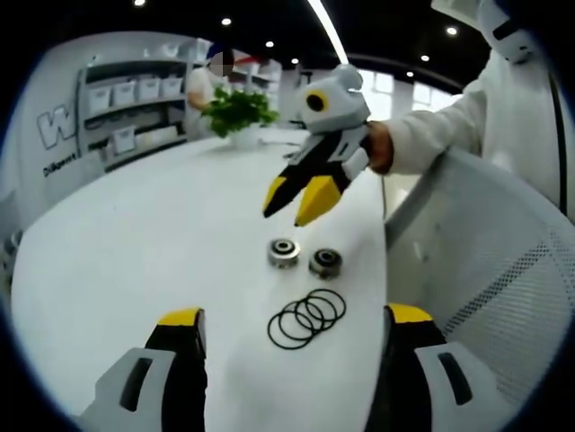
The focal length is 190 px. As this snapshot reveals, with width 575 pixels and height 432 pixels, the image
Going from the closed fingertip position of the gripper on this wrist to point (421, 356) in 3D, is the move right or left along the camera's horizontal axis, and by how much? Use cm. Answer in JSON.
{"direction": "right", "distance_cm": 5.0}

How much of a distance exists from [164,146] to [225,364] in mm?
2726

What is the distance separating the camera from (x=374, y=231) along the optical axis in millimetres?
309

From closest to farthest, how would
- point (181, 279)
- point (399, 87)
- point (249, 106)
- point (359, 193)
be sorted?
point (181, 279) → point (359, 193) → point (249, 106) → point (399, 87)

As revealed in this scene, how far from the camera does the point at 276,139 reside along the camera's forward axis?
3.750 feet

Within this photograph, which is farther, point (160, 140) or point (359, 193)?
point (160, 140)

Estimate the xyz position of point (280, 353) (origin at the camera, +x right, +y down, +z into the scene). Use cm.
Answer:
(-0.9, 11.5, 13.9)

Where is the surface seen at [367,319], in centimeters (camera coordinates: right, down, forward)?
(8.0, 10.2, 16.9)

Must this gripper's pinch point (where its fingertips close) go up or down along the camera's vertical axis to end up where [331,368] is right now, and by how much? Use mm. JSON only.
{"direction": "down", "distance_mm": 68}

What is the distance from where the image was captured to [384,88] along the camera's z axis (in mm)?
3543

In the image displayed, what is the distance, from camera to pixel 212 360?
0.124 metres

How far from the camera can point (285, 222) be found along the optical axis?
1.045 feet

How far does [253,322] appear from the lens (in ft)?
0.539

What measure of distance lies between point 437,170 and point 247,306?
35.0cm

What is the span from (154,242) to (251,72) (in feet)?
12.024

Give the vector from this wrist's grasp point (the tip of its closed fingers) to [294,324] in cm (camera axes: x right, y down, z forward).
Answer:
(-0.1, 4.0, 5.0)

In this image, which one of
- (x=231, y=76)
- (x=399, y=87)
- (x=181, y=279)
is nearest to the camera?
(x=181, y=279)

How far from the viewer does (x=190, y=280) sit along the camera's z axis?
0.652 feet

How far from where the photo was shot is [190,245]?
0.829 feet

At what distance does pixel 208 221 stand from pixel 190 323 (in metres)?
0.249

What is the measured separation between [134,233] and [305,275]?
307 millimetres

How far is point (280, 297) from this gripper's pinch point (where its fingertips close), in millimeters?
82

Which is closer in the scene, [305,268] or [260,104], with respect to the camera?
[305,268]

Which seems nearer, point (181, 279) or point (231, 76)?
point (181, 279)

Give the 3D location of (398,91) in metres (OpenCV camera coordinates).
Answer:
(2.700, -3.280, 3.434)

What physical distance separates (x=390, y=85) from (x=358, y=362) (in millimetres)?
5433

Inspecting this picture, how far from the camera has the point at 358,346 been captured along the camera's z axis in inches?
5.65
